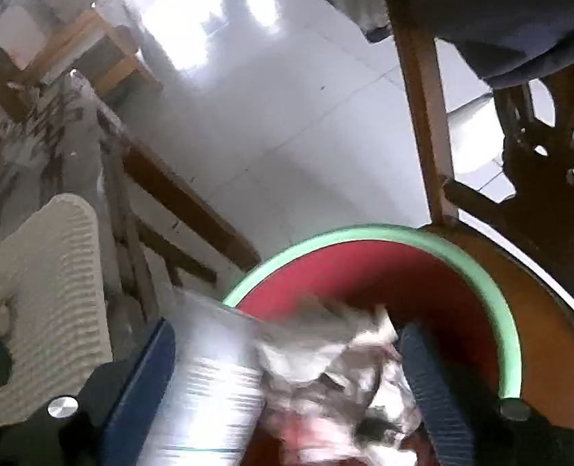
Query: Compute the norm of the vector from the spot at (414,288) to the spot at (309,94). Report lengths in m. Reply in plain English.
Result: The straight-line distance between the spot at (414,288) and the spot at (309,94) is 1.272 m.
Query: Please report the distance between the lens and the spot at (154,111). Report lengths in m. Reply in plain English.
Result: The camera sees the spot at (154,111) at a depth of 1.961 m.
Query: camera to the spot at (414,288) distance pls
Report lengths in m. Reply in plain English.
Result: Along the camera's viewing axis, the spot at (414,288) is 0.356 m out.
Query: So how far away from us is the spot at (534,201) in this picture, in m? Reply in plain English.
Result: From where the picture was taken, the spot at (534,201) is about 0.371 m away.
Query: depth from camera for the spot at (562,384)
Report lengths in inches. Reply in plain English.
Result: The spot at (562,384) has a depth from the camera of 15.1 in.
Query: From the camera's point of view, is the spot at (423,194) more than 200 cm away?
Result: no
